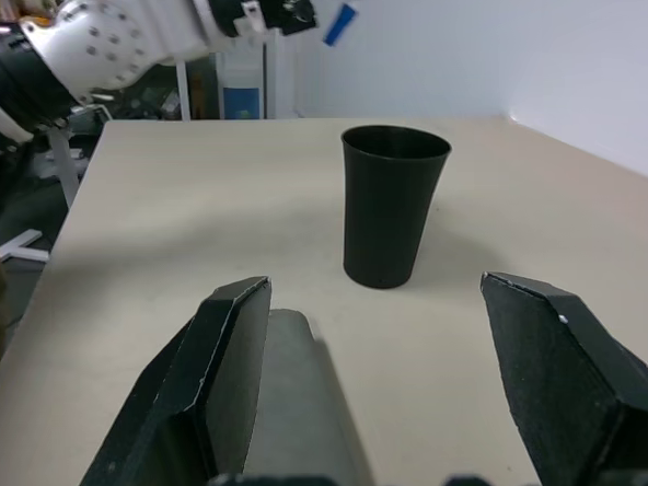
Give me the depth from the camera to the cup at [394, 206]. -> 30.6 centimetres.
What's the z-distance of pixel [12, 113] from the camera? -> 27.6 centimetres.
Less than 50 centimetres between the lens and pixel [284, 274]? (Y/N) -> Y.
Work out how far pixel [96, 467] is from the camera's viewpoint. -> 5.5 centimetres.
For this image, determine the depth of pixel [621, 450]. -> 6.0 centimetres.
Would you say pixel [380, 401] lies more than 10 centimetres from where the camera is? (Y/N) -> Y.
